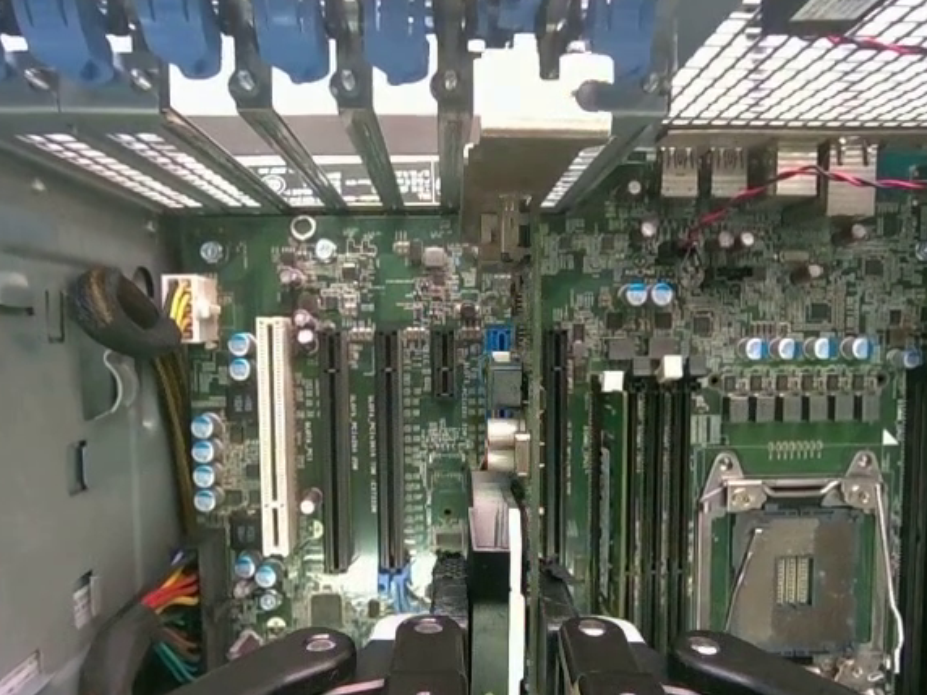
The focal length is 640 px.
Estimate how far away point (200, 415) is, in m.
0.24
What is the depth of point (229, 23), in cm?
12.1
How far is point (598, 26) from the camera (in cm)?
11.5
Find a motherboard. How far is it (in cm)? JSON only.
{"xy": [683, 388], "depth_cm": 23.4}
